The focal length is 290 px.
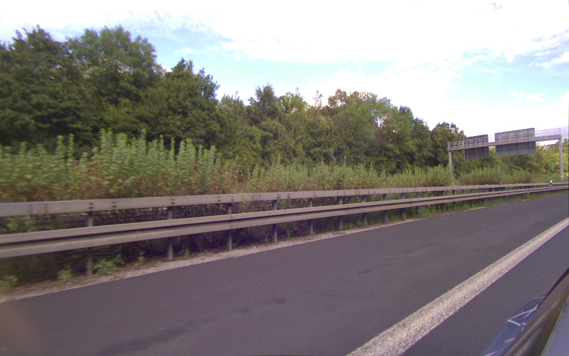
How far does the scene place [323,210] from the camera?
322 inches

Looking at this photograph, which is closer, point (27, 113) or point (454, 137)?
point (27, 113)

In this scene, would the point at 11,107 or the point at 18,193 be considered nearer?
the point at 18,193

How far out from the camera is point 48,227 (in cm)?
511

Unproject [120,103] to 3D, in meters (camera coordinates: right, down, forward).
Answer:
(-12.64, -5.42, 23.22)

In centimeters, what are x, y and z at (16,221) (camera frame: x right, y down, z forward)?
(-380, 65, 422)

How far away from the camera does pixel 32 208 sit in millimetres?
4342

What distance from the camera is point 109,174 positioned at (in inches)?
198

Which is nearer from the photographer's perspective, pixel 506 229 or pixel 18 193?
pixel 18 193

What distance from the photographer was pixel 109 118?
22.1 meters

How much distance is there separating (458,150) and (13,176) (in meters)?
70.9

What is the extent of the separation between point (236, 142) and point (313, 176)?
24.3 meters

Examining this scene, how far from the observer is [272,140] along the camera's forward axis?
116 ft

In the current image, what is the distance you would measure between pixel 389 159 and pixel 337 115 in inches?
507

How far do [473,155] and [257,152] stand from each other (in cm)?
4456

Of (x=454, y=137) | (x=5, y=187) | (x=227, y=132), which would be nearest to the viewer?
(x=5, y=187)

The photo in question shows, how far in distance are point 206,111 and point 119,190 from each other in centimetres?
2174

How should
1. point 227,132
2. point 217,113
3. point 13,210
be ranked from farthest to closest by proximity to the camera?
1. point 227,132
2. point 217,113
3. point 13,210

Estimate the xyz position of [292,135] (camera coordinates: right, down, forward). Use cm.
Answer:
(140, -454, 3563)

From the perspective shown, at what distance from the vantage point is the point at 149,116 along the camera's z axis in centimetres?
2340

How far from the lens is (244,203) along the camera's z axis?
26.9 feet

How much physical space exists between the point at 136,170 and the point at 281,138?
102ft

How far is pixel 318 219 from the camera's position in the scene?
9.30 meters
